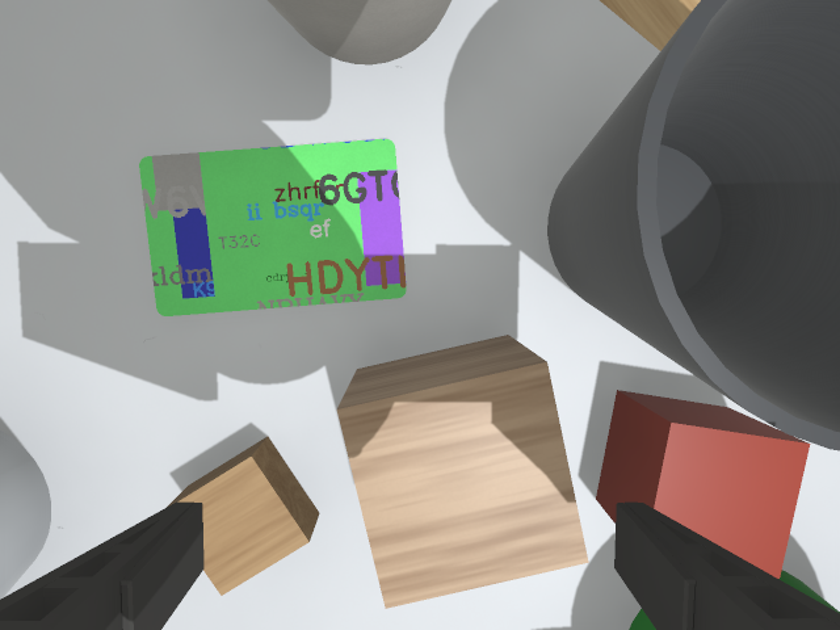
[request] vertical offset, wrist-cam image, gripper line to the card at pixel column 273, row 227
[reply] Up 72mm
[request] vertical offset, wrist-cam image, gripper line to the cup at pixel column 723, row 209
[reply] Up 78mm
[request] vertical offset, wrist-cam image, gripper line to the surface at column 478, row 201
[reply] Up 81mm
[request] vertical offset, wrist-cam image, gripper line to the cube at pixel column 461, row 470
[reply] Up 7mm
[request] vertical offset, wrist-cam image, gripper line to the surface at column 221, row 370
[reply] Up 23mm
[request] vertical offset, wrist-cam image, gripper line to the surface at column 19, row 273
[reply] Up 57mm
